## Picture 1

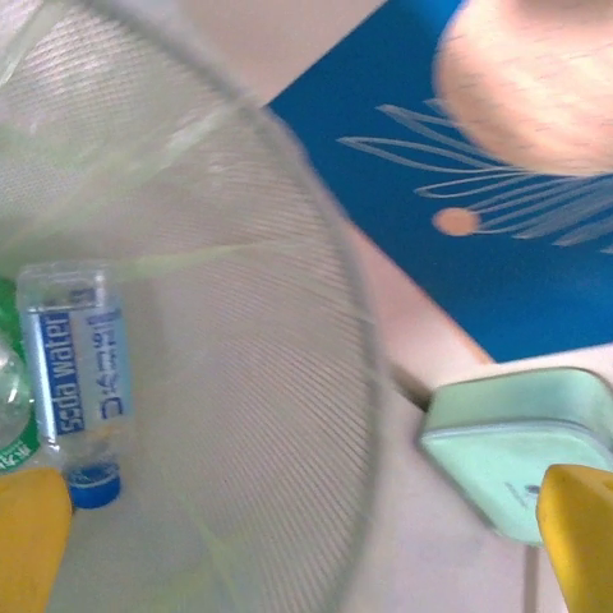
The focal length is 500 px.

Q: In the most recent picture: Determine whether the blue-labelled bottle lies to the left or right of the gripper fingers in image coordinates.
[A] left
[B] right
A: A
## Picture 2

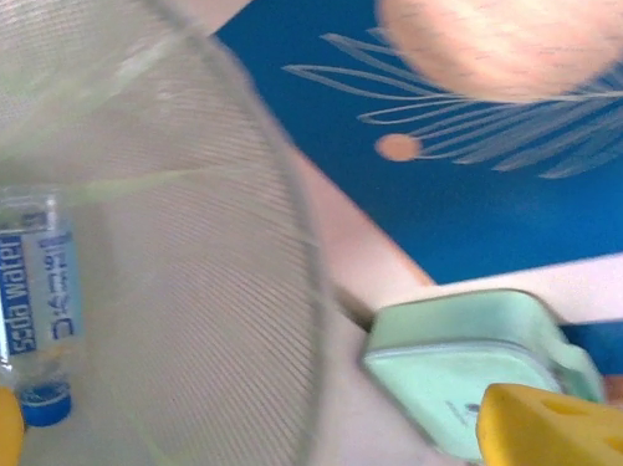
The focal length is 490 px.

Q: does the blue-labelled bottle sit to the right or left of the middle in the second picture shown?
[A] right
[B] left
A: B
